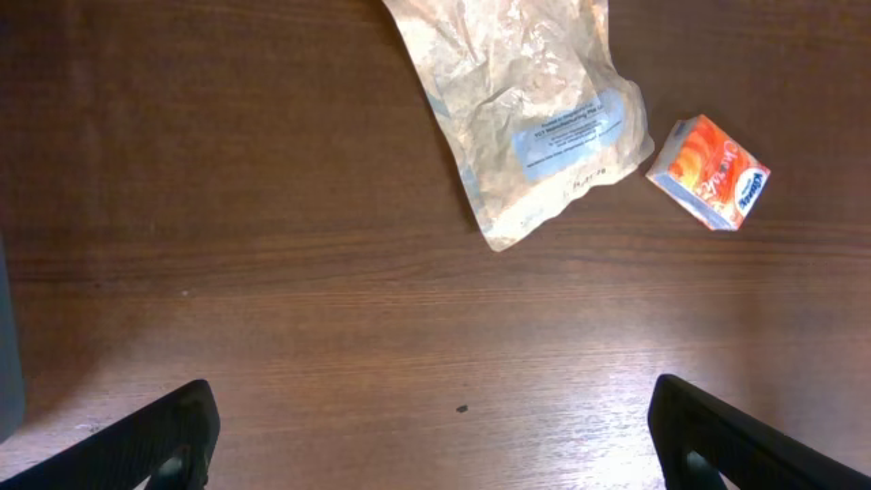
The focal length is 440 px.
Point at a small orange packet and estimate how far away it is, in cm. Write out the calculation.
Position in the image: (705, 170)
Edges: (667, 139), (751, 207)
Size in pixels = sqrt((751 - 667)^2 + (207 - 139)^2) = 108 px
True size: about 7.7 cm
Depth = focal length * true size / size in pixels = 440 * 7.7 / 108 = 31.4 cm
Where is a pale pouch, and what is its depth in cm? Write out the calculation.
Position in the image: (539, 109)
Edges: (441, 126), (609, 55)
Size in pixels = sqrt((609 - 441)^2 + (126 - 55)^2) = 182 px
True size: about 12.5 cm
Depth = focal length * true size / size in pixels = 440 * 12.5 / 182 = 30.2 cm
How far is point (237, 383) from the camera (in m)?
0.294
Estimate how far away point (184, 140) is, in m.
0.278
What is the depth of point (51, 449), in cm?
27.8
